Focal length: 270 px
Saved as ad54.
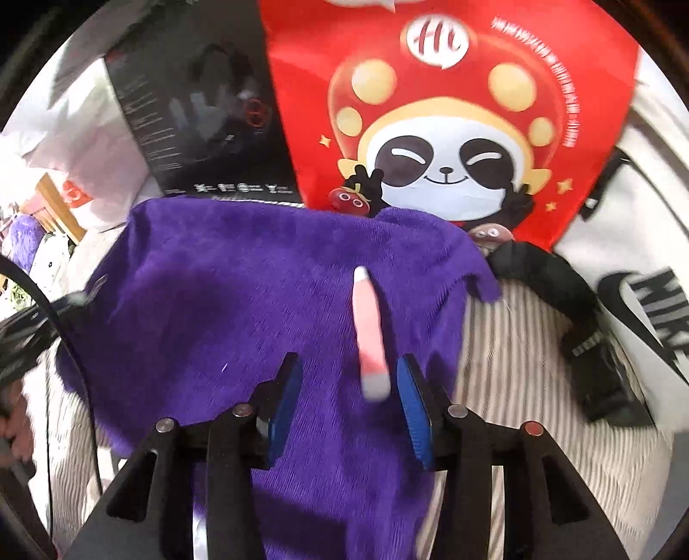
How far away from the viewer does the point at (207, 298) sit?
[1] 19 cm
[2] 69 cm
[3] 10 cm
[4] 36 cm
1
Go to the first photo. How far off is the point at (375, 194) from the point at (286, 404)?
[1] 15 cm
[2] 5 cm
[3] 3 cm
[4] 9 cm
1
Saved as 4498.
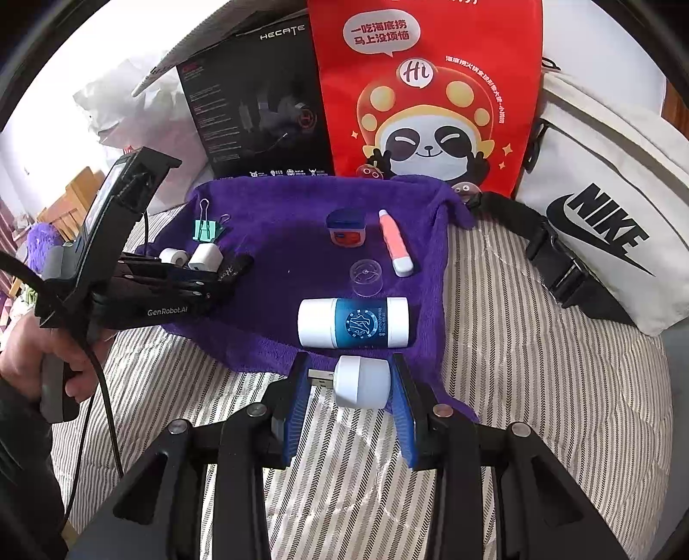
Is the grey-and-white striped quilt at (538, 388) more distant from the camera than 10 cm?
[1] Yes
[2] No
1
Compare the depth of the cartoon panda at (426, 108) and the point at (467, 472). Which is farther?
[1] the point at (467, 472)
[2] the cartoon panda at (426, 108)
2
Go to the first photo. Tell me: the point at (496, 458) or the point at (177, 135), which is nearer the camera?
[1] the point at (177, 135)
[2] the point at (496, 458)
2
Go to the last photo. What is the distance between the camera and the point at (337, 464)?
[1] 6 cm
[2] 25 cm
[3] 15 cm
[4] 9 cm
3
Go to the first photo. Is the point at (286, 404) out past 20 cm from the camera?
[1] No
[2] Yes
1
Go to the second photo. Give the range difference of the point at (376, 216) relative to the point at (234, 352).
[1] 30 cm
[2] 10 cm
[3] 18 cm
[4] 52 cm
2
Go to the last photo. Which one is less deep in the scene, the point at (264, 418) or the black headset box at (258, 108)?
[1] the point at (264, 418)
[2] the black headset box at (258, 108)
1
